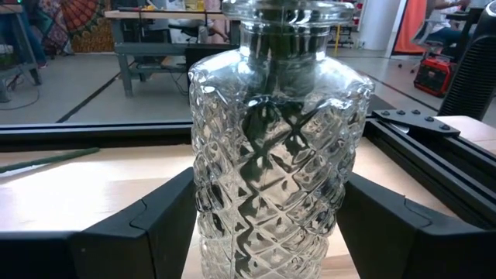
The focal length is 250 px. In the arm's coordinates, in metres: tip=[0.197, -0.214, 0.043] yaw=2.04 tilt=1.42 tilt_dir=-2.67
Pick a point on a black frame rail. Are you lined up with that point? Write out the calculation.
Black frame rail: pixel (439, 164)
Where the gripper would land, going straight down: (264, 269)
Error right in the picture ≈ 0.154 m
Error up in the picture ≈ 0.088 m
Picture right, in the arm's axes = (cos(yaw), sin(yaw)) = (cos(2.04), sin(2.04)) = (-0.452, 0.892)
Picture up, in the arm's axes = (-sin(yaw), cos(yaw)) = (-0.892, -0.452)
Move = error right * picture right + error up * picture up = 0.154 * (-0.452, 0.892) + 0.088 * (-0.892, -0.452) = (-0.148, 0.098) m
Goal = tip + move = (0.197, -0.214) + (-0.148, 0.098) = (0.049, -0.116) m
Distance to move = sqrt((-0.148)^2 + 0.098^2) = 0.178 m
Lined up (within 0.02 m)? 0.178 >= 0.02, so no
